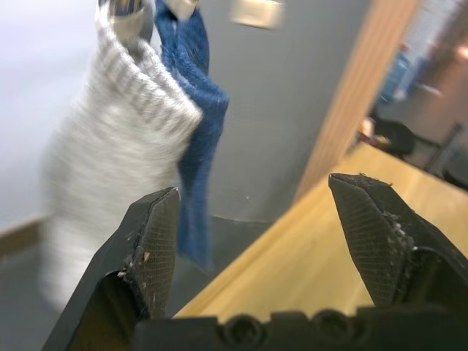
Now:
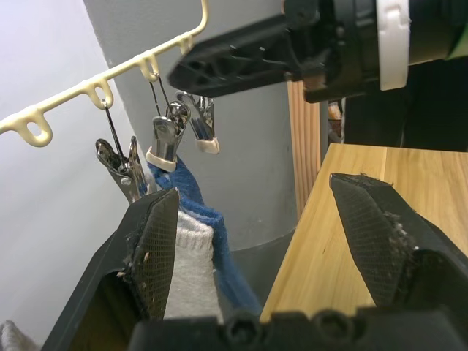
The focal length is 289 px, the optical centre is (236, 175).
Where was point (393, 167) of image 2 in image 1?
[422, 194]
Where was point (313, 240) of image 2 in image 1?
[306, 225]
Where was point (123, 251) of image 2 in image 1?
on the gripper
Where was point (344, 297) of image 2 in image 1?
[316, 300]
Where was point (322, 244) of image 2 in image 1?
[314, 234]
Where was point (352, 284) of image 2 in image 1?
[331, 291]
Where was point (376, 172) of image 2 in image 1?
[402, 190]
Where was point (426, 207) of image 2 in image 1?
hidden
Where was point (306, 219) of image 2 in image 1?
[308, 202]
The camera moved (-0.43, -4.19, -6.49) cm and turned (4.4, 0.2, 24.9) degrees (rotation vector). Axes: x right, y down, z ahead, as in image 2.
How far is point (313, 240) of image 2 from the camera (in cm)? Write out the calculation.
Same point in image 1: (306, 225)
Lens distortion: small
Corrected for the turn = (306, 225) rotated by (-4.4, -0.2, -24.9) degrees = (325, 213)
Disparity in y = 213 - 240 = -27 px
Pixels from centre = 213 - 175 = 38 px
Depth = (focal length · move down - pixels from centre · move ahead) / disparity = (289 · (-4.19) - 38 · (-6.49)) / (-27) = (-1210.91 - (-246.62)) / (-27) = -964.29 / (-27) = 35.7 cm
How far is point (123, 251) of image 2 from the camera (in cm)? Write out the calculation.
Same point in image 1: it moves with the camera, so can't triangulate
Depth by eye ≈ 6.6 cm
